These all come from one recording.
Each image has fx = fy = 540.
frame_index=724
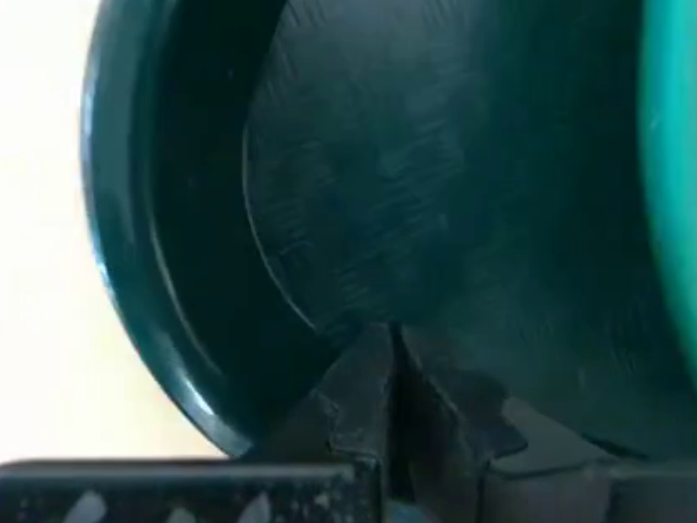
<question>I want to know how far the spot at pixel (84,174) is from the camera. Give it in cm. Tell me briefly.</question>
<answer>About 9.0 centimetres from the camera.</answer>
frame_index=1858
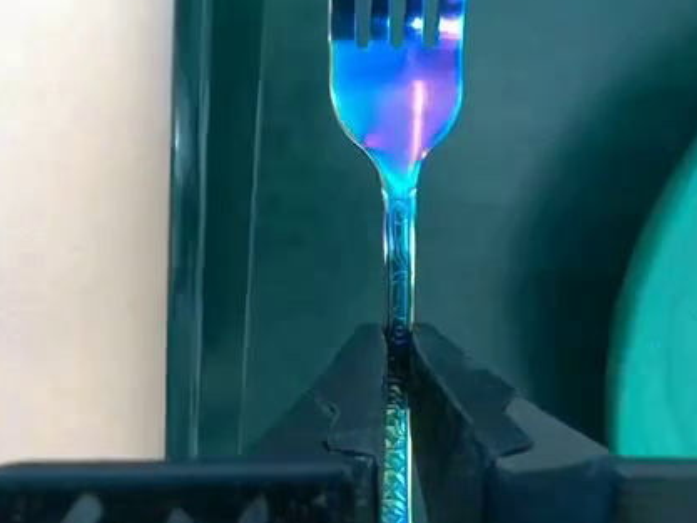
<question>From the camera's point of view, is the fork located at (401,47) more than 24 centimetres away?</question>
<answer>No</answer>
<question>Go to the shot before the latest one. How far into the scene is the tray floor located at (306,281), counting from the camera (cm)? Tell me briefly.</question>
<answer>11.0 centimetres or so.</answer>
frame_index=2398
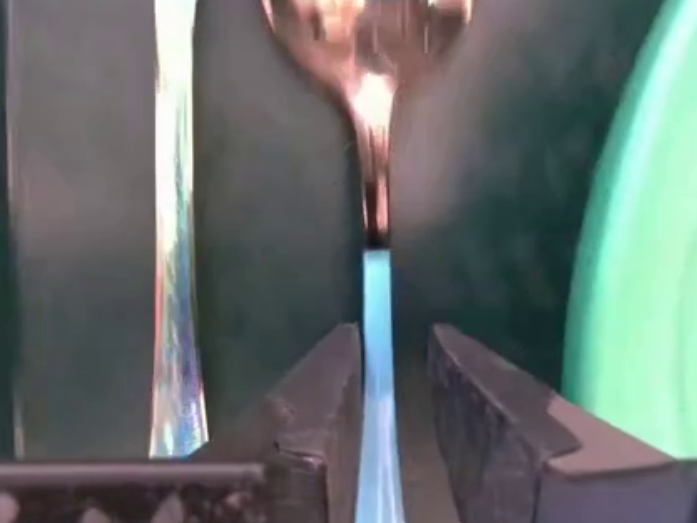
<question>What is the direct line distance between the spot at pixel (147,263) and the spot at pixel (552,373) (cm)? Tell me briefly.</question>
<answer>8.4 centimetres</answer>
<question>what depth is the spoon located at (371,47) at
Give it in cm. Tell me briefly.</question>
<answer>It's about 9.6 centimetres away.</answer>
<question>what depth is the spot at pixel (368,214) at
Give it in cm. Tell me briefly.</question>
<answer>About 10.3 centimetres from the camera.</answer>
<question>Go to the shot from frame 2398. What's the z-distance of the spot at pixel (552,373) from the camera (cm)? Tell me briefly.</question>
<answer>About 11.2 centimetres.</answer>
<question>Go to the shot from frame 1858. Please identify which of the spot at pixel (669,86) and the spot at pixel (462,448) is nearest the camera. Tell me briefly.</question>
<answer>Pretty sure it's the spot at pixel (462,448).</answer>
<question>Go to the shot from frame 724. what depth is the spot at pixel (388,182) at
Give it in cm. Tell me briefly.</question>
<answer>I'd say 10.7 centimetres.</answer>
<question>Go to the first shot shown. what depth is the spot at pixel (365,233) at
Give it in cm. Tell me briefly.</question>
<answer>It's about 10.8 centimetres away.</answer>
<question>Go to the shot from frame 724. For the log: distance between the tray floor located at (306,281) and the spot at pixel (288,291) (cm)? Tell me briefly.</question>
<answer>I get 0.4 centimetres.</answer>
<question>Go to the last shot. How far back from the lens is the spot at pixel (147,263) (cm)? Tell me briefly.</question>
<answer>Roughly 10.2 centimetres.</answer>
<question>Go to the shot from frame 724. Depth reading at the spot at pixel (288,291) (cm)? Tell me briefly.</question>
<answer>Looks like 11.0 centimetres.</answer>
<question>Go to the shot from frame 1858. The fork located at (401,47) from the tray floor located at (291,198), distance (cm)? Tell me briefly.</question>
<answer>About 7.8 centimetres apart.</answer>
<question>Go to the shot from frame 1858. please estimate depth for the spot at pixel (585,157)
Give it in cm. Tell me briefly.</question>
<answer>About 17.0 centimetres.</answer>
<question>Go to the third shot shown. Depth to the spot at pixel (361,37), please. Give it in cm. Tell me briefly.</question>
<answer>Its depth is about 9.6 centimetres.</answer>
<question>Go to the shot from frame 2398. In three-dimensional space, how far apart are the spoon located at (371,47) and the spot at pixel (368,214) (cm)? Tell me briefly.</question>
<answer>roughly 3.0 centimetres</answer>
